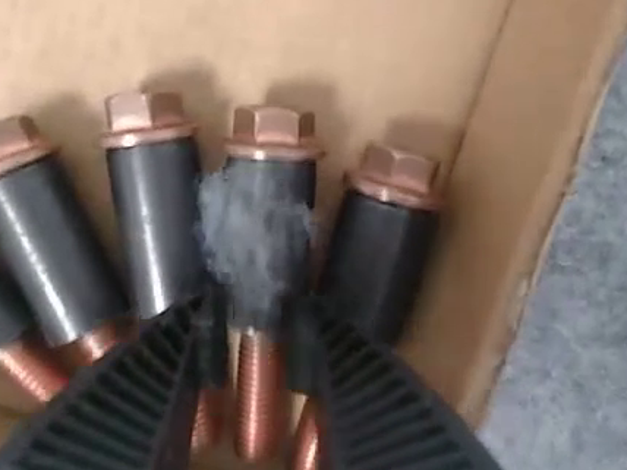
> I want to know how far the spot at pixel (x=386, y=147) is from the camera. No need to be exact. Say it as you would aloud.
twelve centimetres
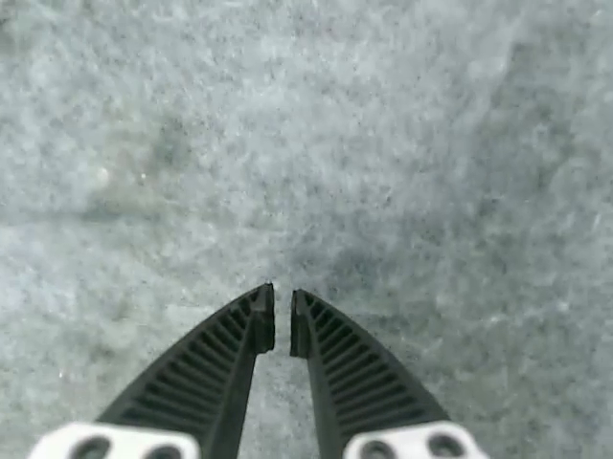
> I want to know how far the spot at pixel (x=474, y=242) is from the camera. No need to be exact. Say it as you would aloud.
fourteen centimetres
